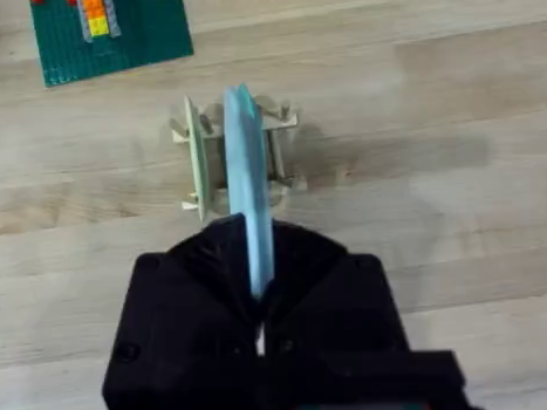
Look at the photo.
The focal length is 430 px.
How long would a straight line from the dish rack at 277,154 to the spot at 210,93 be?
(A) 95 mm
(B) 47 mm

(A)

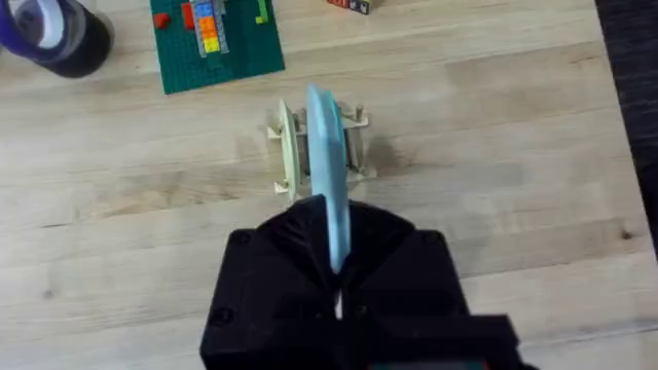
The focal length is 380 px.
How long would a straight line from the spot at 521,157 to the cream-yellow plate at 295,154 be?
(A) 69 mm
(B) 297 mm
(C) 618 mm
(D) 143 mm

(B)

